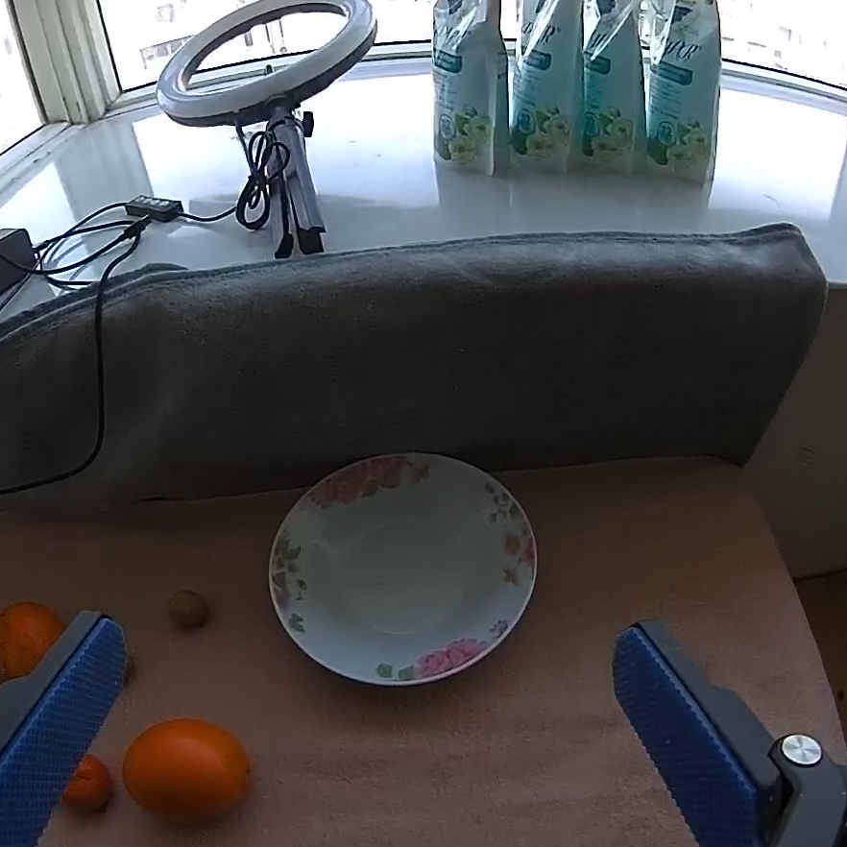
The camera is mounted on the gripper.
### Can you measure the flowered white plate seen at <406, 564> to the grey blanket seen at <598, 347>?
That's roughly 20 cm.

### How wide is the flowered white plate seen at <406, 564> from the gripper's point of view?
Something like 18 cm.

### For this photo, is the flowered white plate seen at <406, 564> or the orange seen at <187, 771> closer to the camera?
The orange, I think.

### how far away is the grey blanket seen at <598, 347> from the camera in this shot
Approximately 35 cm.

